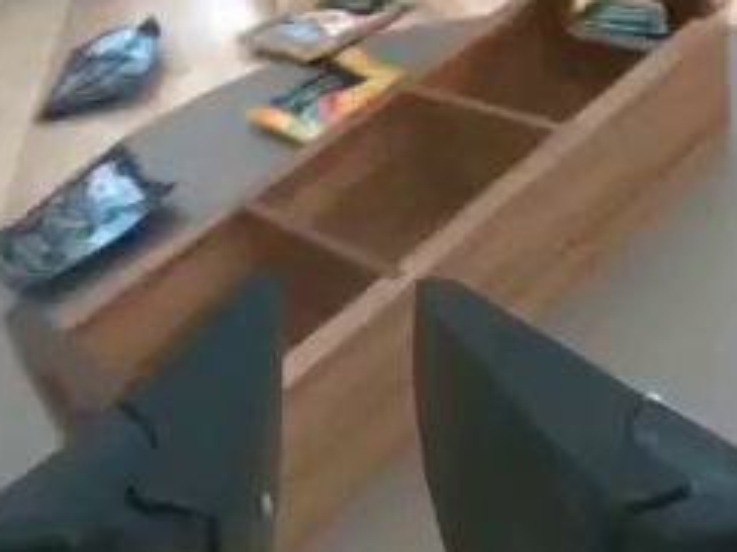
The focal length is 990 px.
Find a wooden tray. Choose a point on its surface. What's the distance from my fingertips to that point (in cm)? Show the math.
Where the fingertips would meet: at (356, 319), depth ≈ 10.9 cm
Wooden tray: at (617, 125), depth ≈ 30.7 cm
Forward = object depth - fingertip depth = 30.7 - 10.9 = 19.8 cm
Right of the fingertips ≈ 10.1 cm
Down from the fingertips ≈ -2.6 cm
Distance = √(forward² + right² + down²) = √(19.8² + 10.1² + (-2.6)²) = 22.4 cm
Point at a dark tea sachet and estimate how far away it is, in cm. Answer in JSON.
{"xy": [98, 207], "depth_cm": 40.1}
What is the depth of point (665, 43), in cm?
32.5
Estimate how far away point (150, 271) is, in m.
0.29
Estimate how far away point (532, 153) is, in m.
0.29
